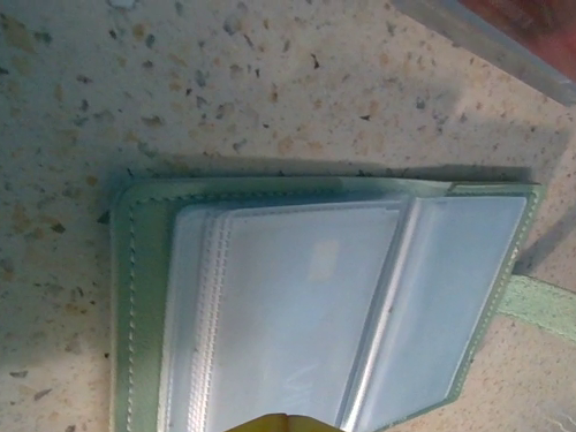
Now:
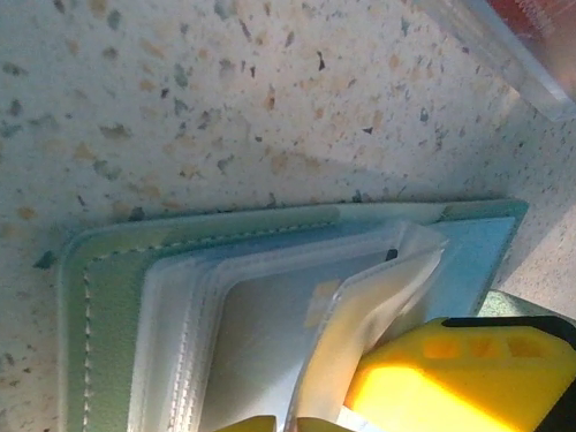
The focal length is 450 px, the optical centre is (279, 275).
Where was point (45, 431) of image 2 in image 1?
[105, 355]
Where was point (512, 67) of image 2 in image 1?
[508, 57]
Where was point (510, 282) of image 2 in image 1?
[544, 268]
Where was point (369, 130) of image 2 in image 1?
[366, 118]
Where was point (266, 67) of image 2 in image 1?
[268, 69]
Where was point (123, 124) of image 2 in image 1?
[159, 116]
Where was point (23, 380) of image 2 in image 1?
[90, 310]
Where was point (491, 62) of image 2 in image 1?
[485, 54]
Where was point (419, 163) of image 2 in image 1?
[421, 146]
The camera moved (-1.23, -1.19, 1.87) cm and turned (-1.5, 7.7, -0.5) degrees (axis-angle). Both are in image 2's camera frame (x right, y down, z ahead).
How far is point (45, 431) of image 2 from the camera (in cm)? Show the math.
In image 1: (105, 355)
Lens distortion: small
Corrected for the turn = (105, 355) rotated by (1.5, -7.7, 0.5) degrees = (31, 346)
Shift in y = 346 - 431 = -85 px
Pixels from centre = 346 - 275 = 71 px
Depth = (focal length × move down - pixels from centre × move ahead) / shift = (450 × (-1.19) - 71 × 1.87) / (-85) = (-535.5 - 132.77) / (-85) = -668.27 / (-85) = 7.9 cm
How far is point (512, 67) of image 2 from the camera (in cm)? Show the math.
In image 1: (508, 57)
Lens distortion: small
Corrected for the turn = (508, 57) rotated by (1.5, -7.7, 0.5) degrees = (440, 57)
Shift in x = 440 - 512 = -72 px
Pixels from centre = 440 - 279 = 161 px
Depth = (focal length × move right - pixels from centre × move ahead) / shift = (450 × (-1.23) - 161 × 1.87) / (-72) = (-553.5 - 301.07) / (-72) = -854.57 / (-72) = 11.9 cm
